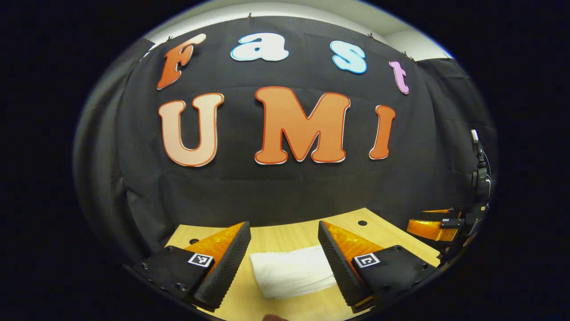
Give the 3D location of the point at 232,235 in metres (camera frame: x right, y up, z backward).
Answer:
(-0.049, -0.077, -0.109)

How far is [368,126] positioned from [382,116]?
13.0 centimetres

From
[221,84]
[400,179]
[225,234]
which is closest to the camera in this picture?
[225,234]

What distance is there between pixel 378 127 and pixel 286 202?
0.607m

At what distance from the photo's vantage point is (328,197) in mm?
640

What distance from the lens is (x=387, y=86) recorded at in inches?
20.30

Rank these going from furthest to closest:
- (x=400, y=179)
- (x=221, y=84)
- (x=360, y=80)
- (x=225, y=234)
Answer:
(x=400, y=179) > (x=360, y=80) > (x=221, y=84) > (x=225, y=234)

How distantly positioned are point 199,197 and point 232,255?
1.886 ft

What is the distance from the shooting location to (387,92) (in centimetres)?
52.6

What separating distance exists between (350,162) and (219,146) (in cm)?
54.8

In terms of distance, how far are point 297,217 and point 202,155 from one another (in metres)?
0.545

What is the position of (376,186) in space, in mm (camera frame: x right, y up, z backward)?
(548, -158, -698)

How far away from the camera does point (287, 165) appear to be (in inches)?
21.24

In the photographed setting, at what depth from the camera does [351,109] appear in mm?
518

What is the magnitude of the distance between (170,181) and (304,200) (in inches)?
25.19

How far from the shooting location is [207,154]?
473 millimetres

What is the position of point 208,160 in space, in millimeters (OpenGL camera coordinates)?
(-289, 8, -481)

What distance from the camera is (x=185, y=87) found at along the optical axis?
1.289 ft

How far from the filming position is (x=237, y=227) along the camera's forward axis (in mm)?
126

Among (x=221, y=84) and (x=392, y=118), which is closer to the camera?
(x=221, y=84)

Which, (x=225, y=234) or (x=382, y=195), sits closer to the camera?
(x=225, y=234)

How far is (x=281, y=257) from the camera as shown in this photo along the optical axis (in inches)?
17.44

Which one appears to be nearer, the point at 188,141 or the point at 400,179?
the point at 188,141
